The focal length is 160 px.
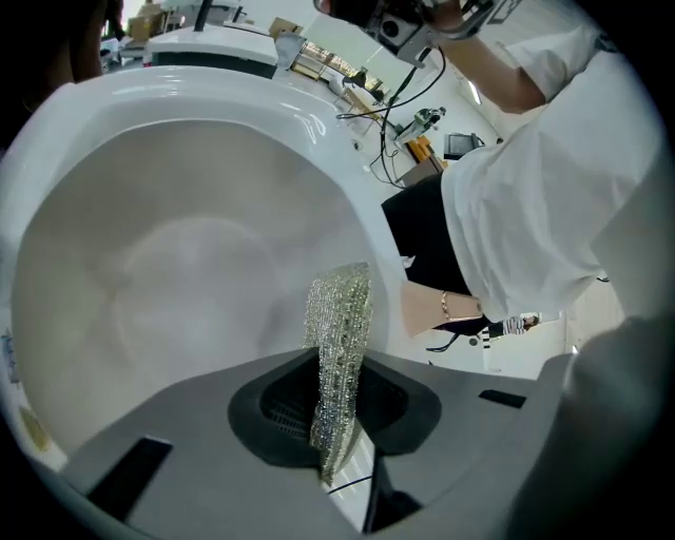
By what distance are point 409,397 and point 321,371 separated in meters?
0.052

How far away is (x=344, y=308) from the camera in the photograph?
0.091m

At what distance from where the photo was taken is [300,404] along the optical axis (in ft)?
0.246

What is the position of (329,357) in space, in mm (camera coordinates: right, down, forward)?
(-3, 50, 85)

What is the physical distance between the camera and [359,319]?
0.090 m

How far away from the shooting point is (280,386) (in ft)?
0.211

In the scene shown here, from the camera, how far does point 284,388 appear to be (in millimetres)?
67

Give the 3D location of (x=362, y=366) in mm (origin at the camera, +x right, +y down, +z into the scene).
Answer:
(16, 55, 82)

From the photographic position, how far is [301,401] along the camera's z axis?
7.5 cm

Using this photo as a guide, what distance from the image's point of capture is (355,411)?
0.277 feet

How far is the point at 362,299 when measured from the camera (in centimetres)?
9.2

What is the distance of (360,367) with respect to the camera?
84mm

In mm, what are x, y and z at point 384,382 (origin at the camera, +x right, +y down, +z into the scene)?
(24, 54, 66)
